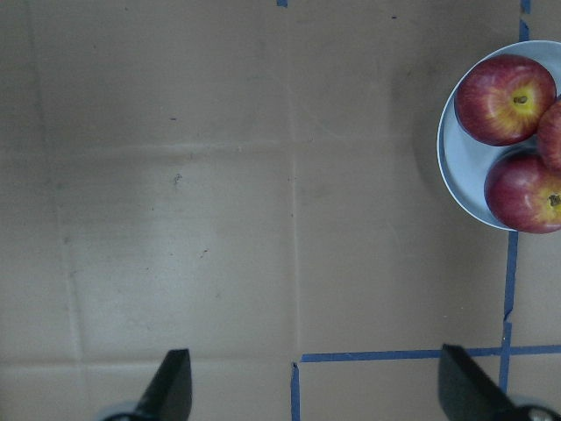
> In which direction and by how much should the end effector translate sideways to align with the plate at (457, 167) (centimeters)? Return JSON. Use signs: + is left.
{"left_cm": -16.2}
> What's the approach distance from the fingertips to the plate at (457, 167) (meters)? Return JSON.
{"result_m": 0.261}
